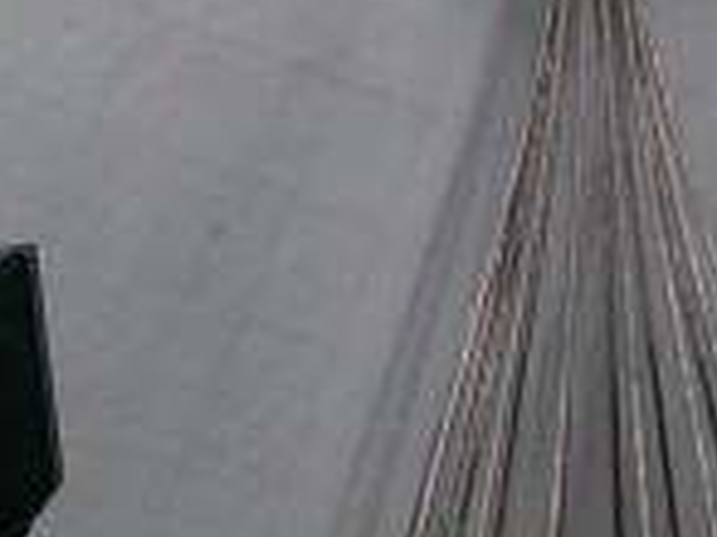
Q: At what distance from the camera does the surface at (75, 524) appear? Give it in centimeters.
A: 15.2
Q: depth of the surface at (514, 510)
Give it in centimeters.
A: 15.3
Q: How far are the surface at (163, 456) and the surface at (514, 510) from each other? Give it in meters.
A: 0.051
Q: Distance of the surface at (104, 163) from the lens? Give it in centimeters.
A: 16.3
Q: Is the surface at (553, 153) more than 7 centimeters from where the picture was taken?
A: Yes.
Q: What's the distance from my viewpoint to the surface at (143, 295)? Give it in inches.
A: 6.3
